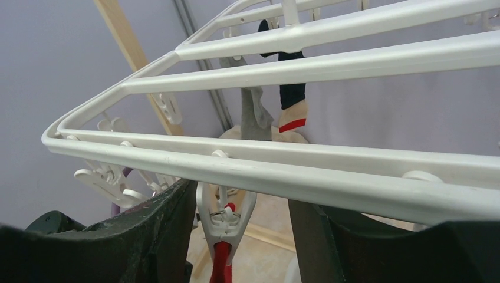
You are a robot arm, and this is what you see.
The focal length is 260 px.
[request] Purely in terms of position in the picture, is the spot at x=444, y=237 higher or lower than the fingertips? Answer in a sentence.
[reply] In the picture, the spot at x=444, y=237 appears lower than the fingertips.
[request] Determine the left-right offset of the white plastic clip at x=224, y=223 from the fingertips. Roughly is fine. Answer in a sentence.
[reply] With respect to the gripper tips, the lateral displacement of the white plastic clip at x=224, y=223 is 1 cm left.
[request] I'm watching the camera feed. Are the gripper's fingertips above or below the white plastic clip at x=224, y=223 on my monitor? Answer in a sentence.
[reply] In the shot, the gripper's fingertips are above the white plastic clip at x=224, y=223.
